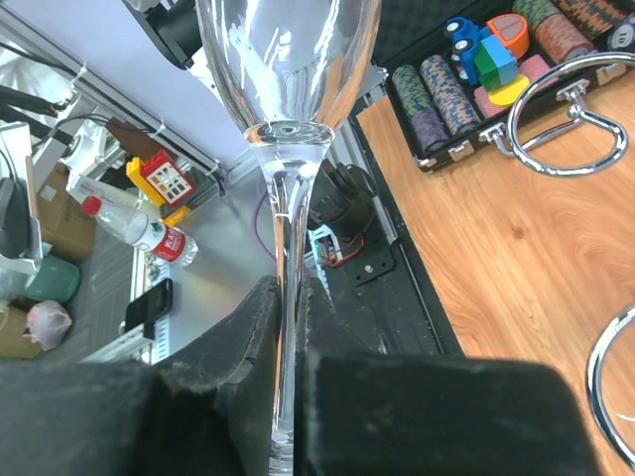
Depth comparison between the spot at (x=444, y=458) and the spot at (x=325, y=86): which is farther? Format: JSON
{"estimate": "spot at (x=325, y=86)"}

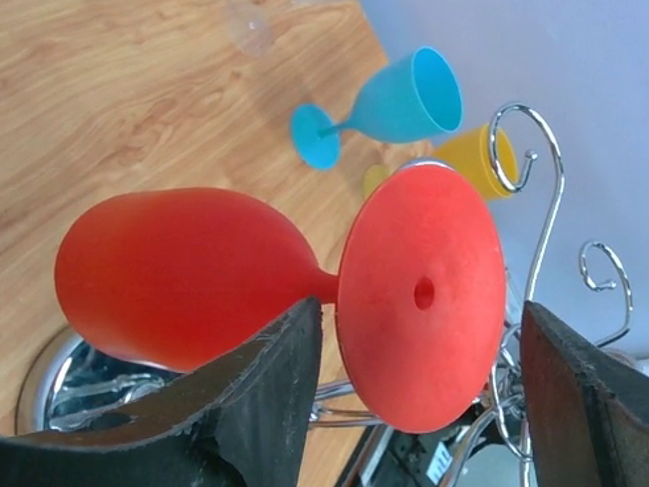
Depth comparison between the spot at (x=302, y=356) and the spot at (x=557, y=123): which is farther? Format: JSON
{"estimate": "spot at (x=557, y=123)"}

